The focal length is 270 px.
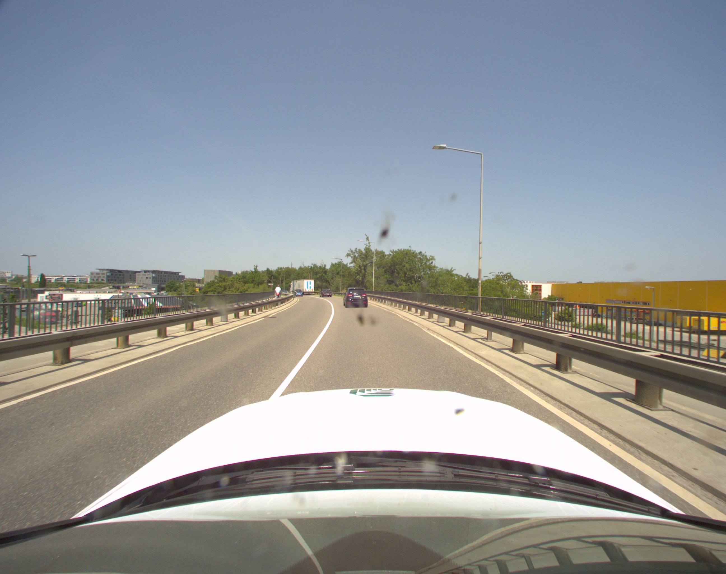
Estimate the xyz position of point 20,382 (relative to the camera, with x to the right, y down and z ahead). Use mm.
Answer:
(-5559, 1529, 4341)

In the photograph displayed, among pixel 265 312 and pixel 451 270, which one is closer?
pixel 265 312

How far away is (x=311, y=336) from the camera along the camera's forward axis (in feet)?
28.1

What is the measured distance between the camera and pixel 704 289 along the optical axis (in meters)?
73.6

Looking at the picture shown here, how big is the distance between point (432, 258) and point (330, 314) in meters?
31.6

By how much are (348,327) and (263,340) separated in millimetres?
3395

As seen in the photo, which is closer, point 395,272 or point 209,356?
point 209,356

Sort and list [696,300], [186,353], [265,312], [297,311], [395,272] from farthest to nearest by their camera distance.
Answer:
[696,300], [395,272], [297,311], [265,312], [186,353]

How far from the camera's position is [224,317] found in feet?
38.8

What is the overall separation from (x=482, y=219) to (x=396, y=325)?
7.54m

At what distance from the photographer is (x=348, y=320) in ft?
42.8

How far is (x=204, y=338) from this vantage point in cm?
852

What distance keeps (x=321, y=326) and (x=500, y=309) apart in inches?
300

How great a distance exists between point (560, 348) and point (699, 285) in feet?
370

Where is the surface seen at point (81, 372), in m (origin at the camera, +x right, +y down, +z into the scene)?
(-5.21, 1.56, 4.95)

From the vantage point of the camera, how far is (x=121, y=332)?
20.3 feet

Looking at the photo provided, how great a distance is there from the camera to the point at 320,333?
29.9 ft

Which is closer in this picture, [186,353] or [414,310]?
[186,353]

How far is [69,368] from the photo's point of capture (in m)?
5.02

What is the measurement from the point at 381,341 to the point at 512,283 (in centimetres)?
4650

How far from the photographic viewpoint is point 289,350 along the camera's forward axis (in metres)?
6.75

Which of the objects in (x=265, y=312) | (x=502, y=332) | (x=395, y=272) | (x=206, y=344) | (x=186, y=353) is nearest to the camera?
(x=502, y=332)

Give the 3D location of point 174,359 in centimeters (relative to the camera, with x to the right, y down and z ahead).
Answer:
(-431, 163, 604)
